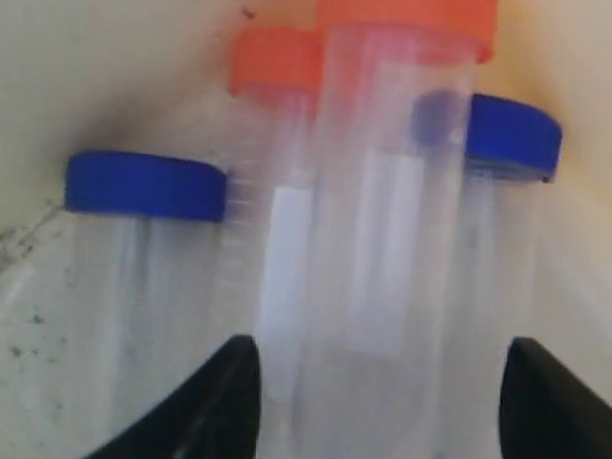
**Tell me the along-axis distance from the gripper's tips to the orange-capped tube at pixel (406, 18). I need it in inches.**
Approx. 0.6 inches

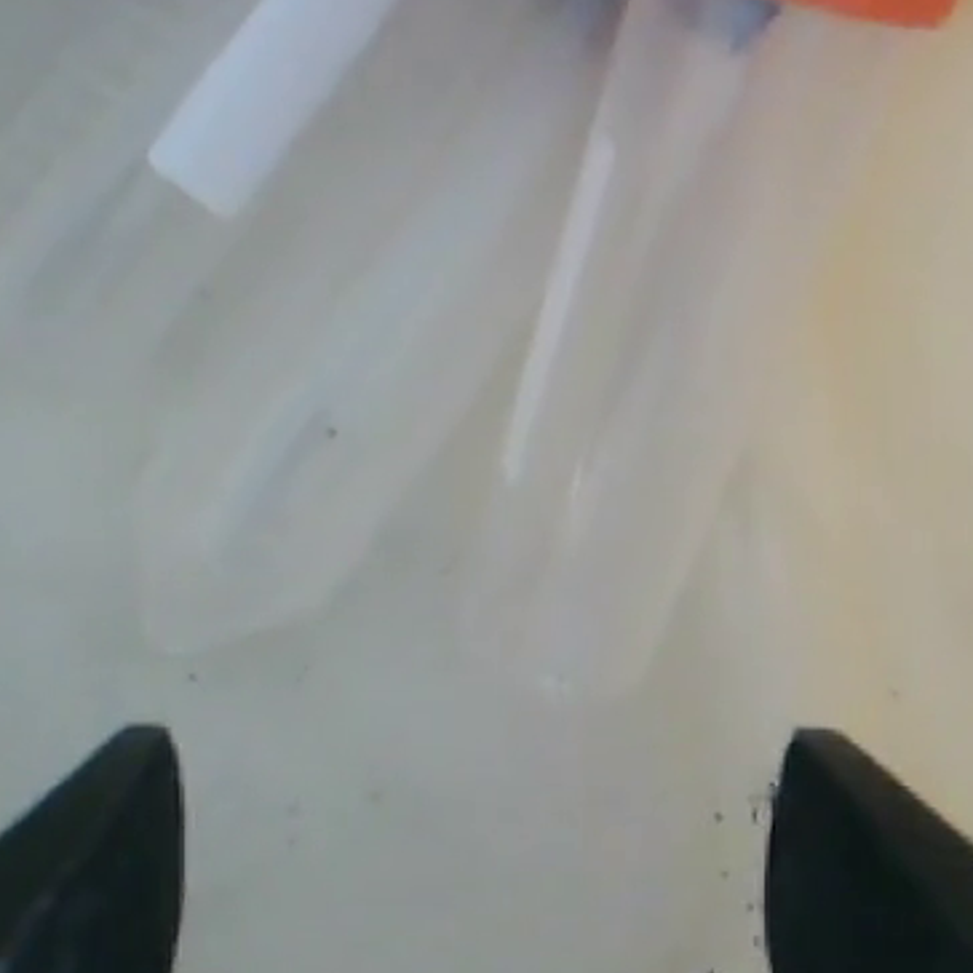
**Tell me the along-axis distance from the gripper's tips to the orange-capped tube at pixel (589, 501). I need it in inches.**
Approx. 3.0 inches

